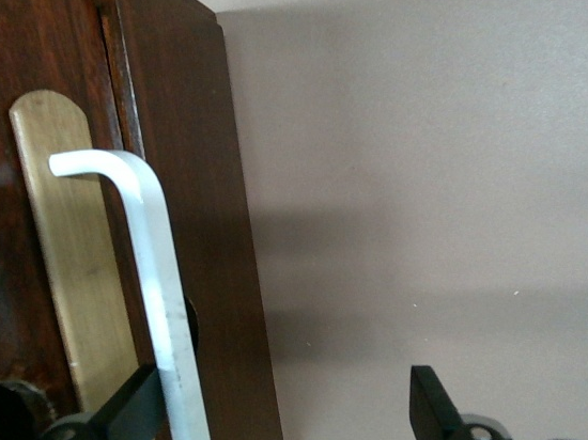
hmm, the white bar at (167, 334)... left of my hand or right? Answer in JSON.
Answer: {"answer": "left"}
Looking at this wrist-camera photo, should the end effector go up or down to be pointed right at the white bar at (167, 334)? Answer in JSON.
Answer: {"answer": "up"}
